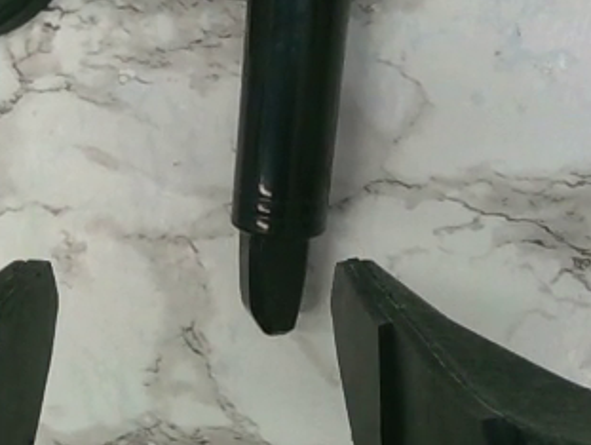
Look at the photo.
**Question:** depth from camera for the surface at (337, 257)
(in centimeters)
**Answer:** 26.6 cm

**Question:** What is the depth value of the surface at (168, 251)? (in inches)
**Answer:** 11.1 in

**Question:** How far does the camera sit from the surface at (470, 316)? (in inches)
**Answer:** 10.2 in

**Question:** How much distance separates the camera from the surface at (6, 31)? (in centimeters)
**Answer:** 28.2 cm

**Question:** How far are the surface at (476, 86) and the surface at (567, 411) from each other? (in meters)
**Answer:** 0.184 m

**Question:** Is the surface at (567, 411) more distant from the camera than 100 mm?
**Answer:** no

